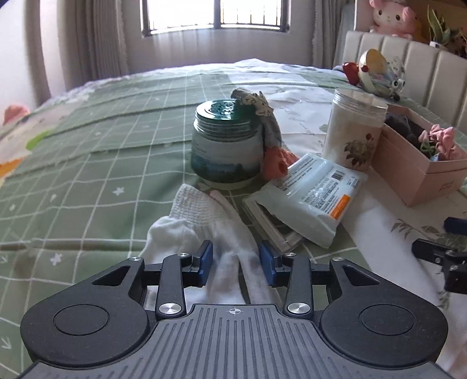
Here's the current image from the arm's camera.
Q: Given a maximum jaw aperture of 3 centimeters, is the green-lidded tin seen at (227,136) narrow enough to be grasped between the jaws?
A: No
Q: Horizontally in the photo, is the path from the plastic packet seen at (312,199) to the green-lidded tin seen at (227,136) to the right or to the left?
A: Left
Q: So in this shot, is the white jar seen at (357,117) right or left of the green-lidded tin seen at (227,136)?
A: Right
